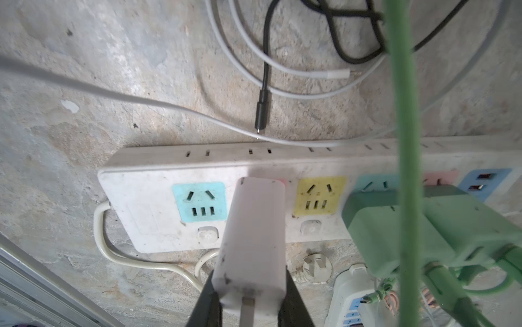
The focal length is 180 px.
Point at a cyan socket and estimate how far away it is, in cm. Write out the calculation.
Pixel: (199, 202)
Edge pixels: (176, 203), (225, 200)
Size in pixels = √((225 - 176)² + (203 - 200)²) = 49 px
Actual size ≈ 3.4 cm
Distance from the camera = focal length × actual size / size in pixels = 180 × 3.4 / 49 = 12.5 cm
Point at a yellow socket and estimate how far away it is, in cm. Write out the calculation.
Pixel: (319, 198)
Edge pixels: (296, 197), (341, 194)
Size in pixels = √((341 - 296)² + (197 - 194)²) = 45 px
Actual size ≈ 3.4 cm
Distance from the camera = focal length × actual size / size in pixels = 180 × 3.4 / 45 = 13.6 cm
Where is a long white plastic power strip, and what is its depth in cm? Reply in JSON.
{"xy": [141, 198], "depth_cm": 12.1}
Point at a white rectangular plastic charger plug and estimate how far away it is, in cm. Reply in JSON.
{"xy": [254, 226], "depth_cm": 7.9}
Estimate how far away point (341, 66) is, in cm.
11.7
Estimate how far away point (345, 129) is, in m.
0.140
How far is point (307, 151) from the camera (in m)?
0.126
